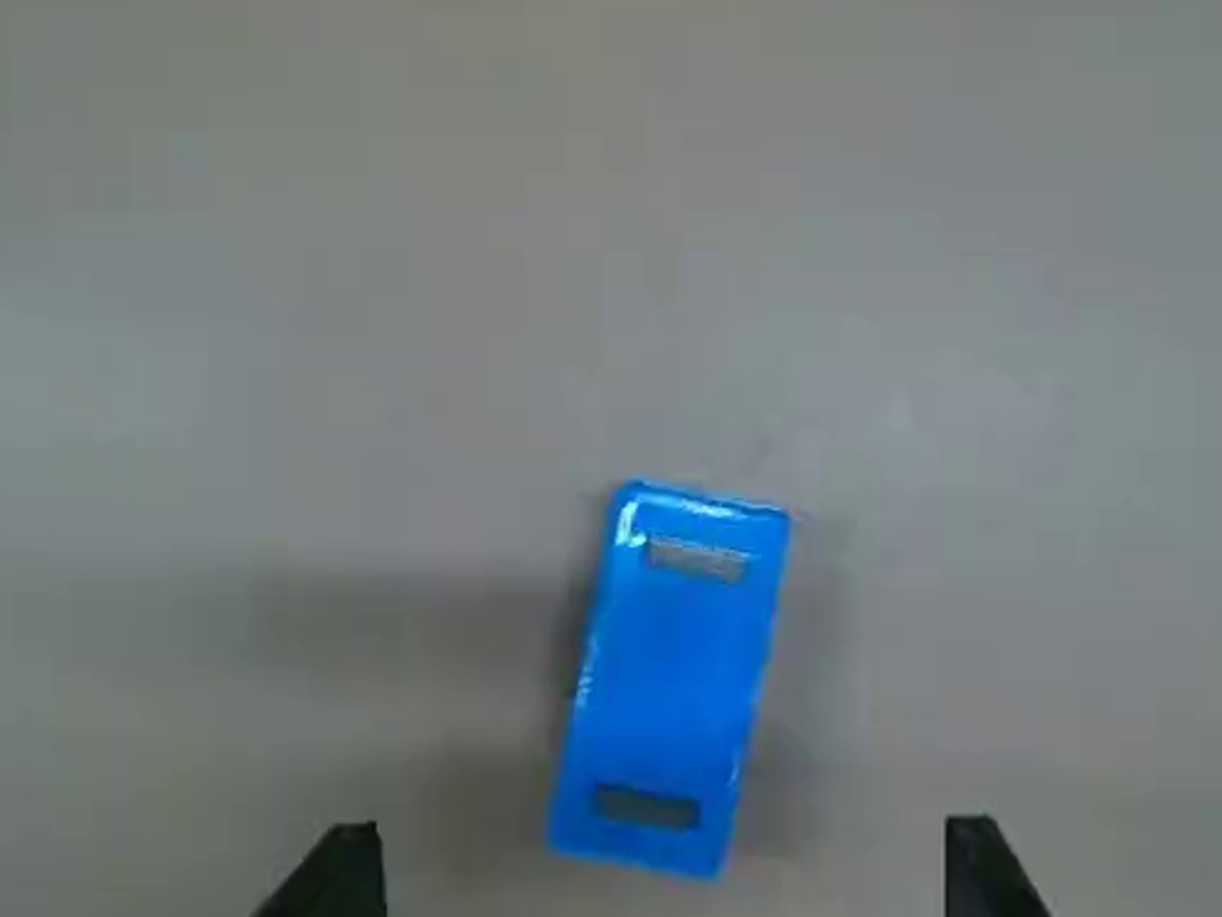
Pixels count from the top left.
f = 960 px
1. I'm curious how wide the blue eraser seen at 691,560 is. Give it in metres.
approximately 0.050 m
